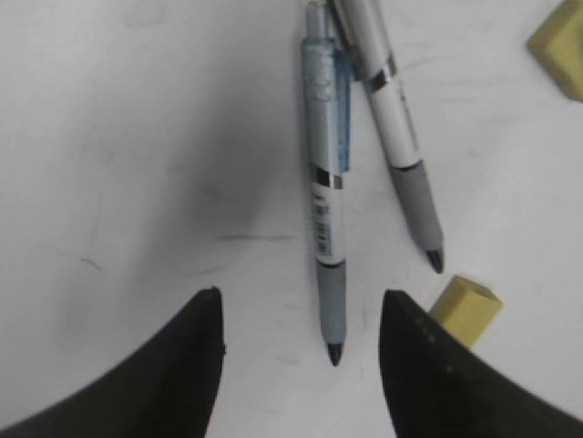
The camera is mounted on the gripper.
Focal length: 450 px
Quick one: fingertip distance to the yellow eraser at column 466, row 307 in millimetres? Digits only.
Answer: 117
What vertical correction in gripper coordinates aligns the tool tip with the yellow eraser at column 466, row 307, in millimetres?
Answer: down: 47
